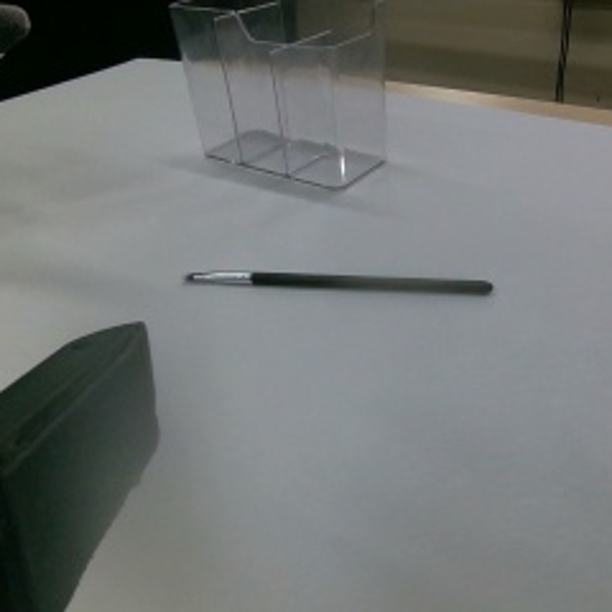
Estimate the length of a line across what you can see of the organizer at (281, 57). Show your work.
Real span ~ 13.3 cm
Edge pixels: (189, 94), (383, 94)
Span in the image = 383 - 189 = 194 px
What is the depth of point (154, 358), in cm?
23.5
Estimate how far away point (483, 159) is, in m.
0.377
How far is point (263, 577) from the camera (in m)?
0.157
